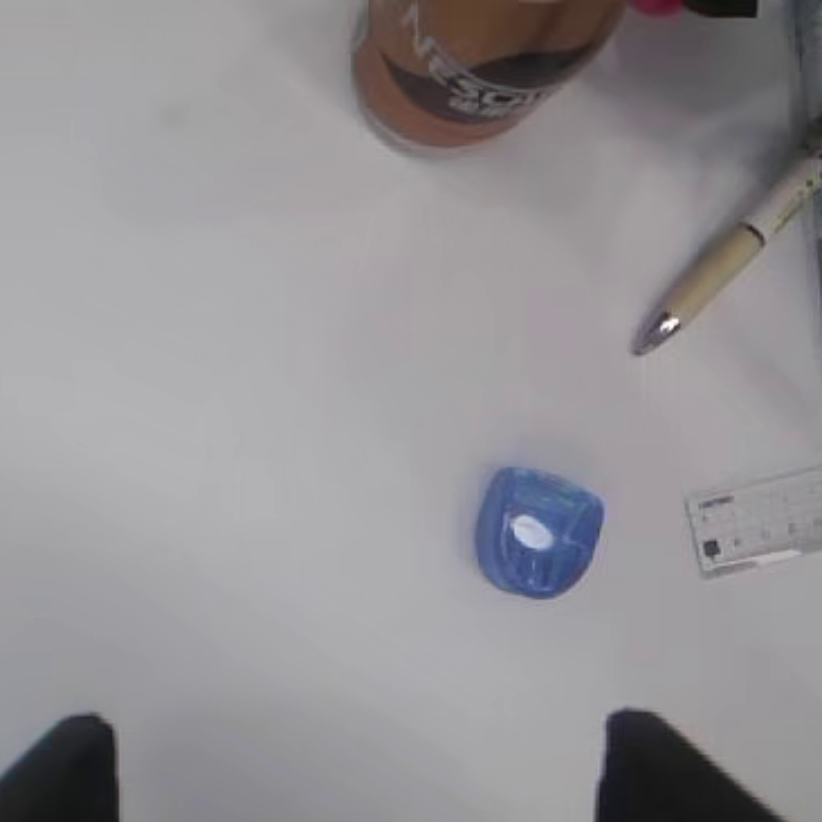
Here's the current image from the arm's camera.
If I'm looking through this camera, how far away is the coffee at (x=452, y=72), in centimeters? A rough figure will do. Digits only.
30
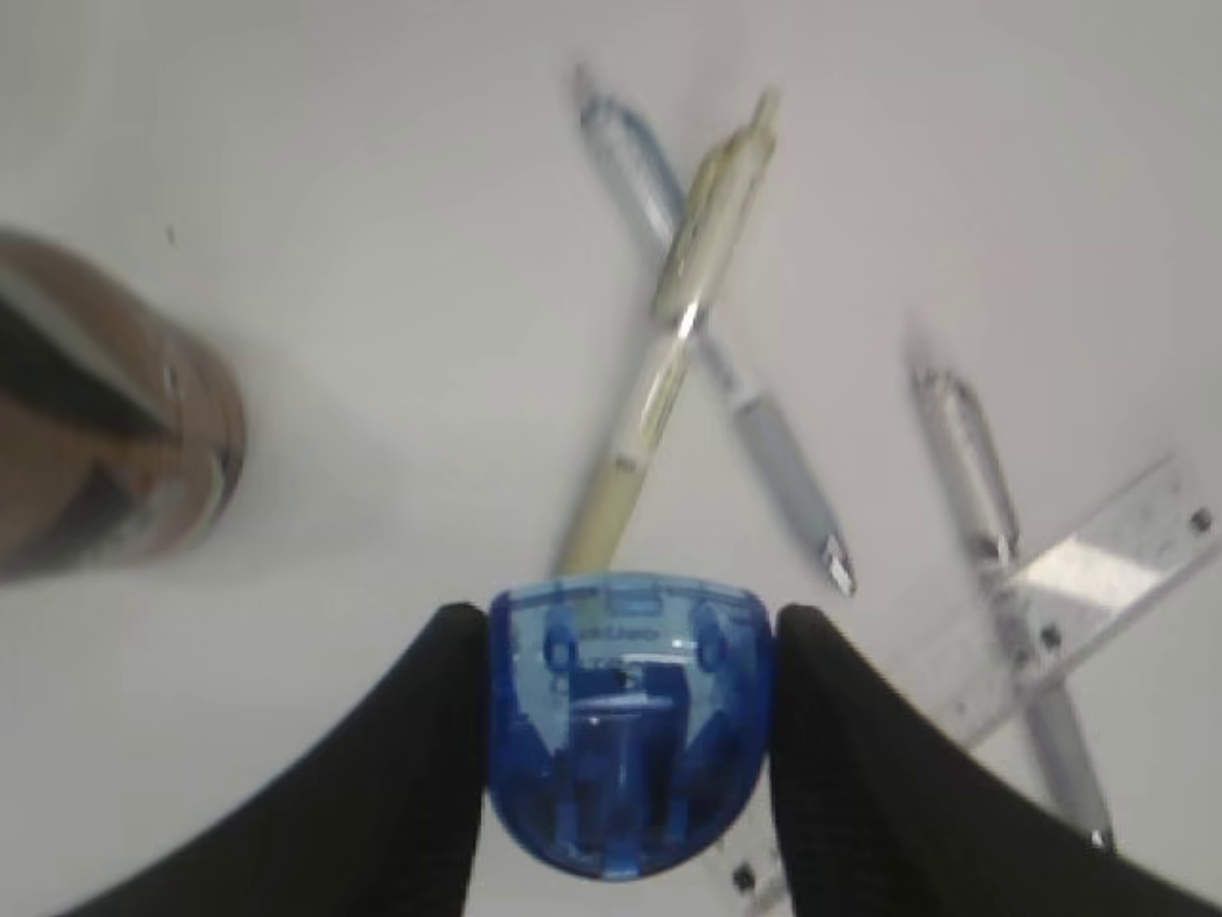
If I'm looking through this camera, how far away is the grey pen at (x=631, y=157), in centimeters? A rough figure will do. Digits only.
24
